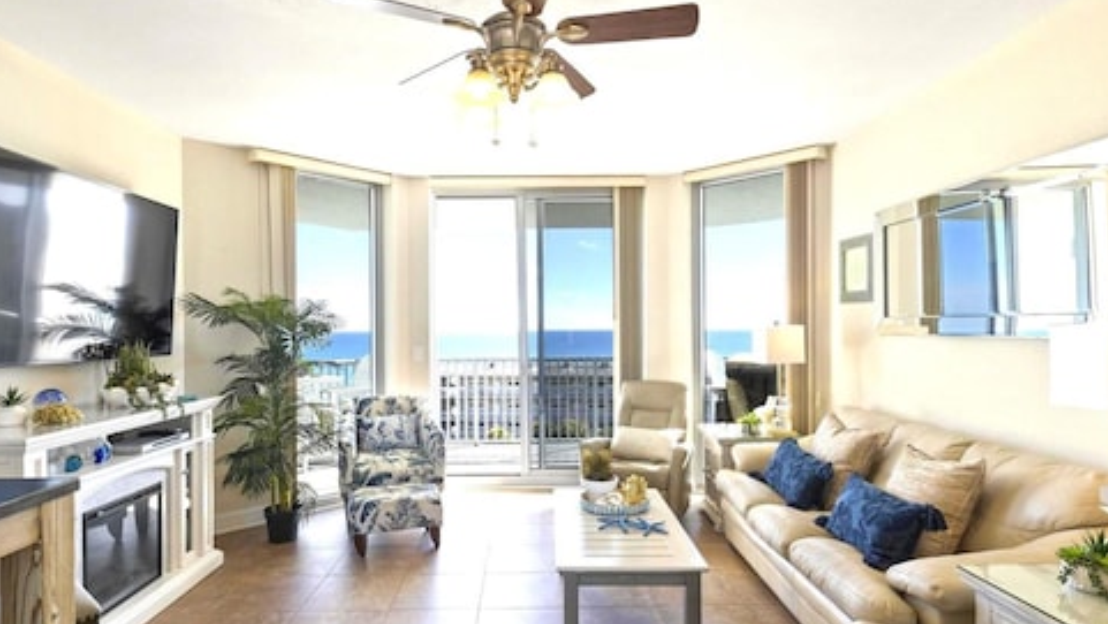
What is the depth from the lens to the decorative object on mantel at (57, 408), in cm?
256.2
